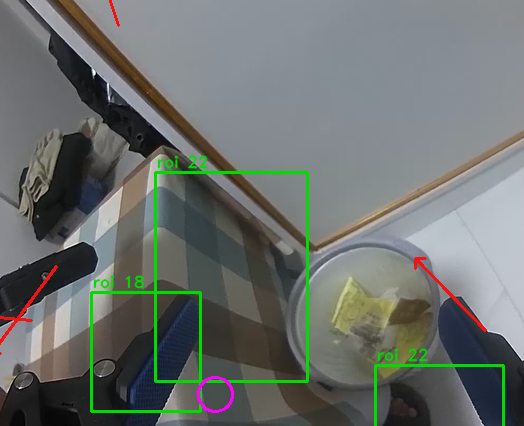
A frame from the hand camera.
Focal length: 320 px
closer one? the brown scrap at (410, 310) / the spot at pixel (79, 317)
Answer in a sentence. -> The brown scrap at (410, 310) and the spot at pixel (79, 317) differ in depth, and the closer of them is the spot at pixel (79, 317).
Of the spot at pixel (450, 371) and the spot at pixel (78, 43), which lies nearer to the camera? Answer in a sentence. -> Between the spot at pixel (450, 371) and the spot at pixel (78, 43), the one that comes first in depth is the spot at pixel (78, 43).
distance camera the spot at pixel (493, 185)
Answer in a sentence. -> The image puts the spot at pixel (493, 185) at a depth of 533 mm.
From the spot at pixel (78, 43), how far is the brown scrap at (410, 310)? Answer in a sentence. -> A string stretched from the spot at pixel (78, 43) to the brown scrap at (410, 310) would measure 595 mm.
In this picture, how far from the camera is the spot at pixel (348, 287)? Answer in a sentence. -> In this image, the depth of the spot at pixel (348, 287) is roughly 479 mm.
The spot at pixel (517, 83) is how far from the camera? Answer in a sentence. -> From the lens, the spot at pixel (517, 83) is about 349 mm away.
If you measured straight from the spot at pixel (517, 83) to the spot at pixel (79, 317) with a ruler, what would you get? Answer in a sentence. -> The distance from the spot at pixel (517, 83) to the spot at pixel (79, 317) is 709 mm.
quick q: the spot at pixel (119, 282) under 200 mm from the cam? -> no
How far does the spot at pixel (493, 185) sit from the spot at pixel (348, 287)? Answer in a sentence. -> The estimated distance from the spot at pixel (493, 185) to the spot at pixel (348, 287) is 379 mm.
